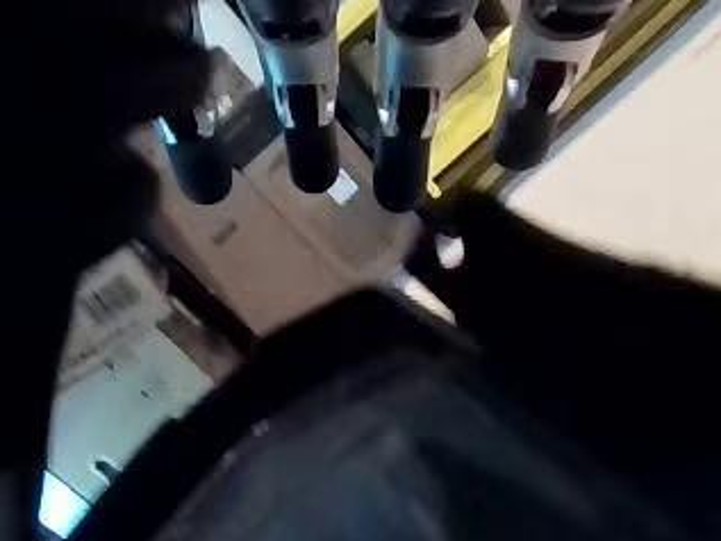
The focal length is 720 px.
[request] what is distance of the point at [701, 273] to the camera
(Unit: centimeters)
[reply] 13.3 cm
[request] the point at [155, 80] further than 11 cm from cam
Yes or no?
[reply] no
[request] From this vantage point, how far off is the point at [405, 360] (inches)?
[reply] 5.2 in
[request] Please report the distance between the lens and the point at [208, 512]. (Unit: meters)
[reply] 0.130 m
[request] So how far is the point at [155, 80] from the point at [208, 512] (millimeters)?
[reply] 89 mm
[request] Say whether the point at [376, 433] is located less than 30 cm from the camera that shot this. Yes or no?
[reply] yes
